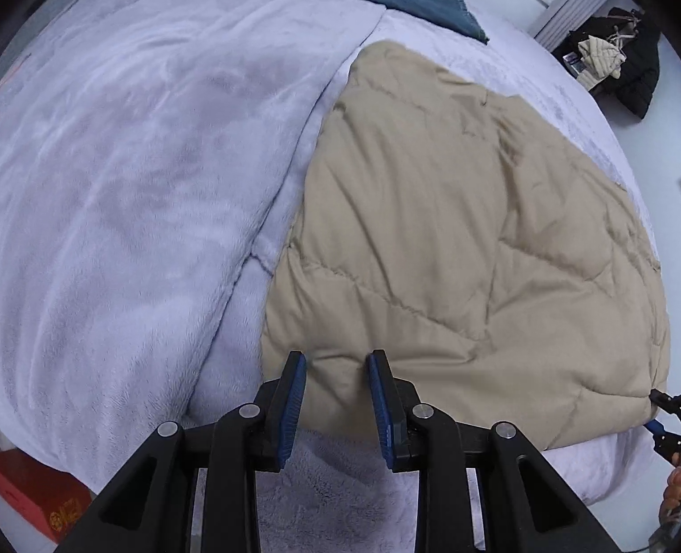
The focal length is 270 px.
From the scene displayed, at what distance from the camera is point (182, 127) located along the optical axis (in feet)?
0.524

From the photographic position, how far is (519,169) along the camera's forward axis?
0.412ft

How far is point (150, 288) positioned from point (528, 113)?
1.014 ft

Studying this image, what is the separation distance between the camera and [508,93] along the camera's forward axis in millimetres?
304

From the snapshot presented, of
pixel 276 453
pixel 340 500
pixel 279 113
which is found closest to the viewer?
pixel 276 453

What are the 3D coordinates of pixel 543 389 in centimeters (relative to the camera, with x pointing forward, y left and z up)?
(10.5, -10.6, -5.7)

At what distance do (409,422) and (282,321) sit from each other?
0.216 feet

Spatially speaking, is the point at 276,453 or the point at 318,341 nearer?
the point at 276,453

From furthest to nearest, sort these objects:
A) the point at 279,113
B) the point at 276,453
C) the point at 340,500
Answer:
the point at 279,113, the point at 340,500, the point at 276,453

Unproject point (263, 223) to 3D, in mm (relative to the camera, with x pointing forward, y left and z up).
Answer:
(157, 46, 32)

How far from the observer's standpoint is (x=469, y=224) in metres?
0.123

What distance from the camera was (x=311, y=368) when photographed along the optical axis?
0.365 ft

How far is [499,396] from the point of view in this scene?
10.8 cm

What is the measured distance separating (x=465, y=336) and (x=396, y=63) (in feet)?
0.598

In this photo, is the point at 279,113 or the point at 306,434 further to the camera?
the point at 279,113

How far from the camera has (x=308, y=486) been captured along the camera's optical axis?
10.7 cm

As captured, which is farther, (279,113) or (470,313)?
(279,113)

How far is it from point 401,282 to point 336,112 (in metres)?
0.099

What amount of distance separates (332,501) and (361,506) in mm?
17

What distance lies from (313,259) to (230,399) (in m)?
0.080

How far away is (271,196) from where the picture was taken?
0.160 meters

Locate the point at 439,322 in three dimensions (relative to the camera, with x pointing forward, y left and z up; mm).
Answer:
(116, -44, -20)

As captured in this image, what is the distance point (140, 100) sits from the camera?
0.525 ft
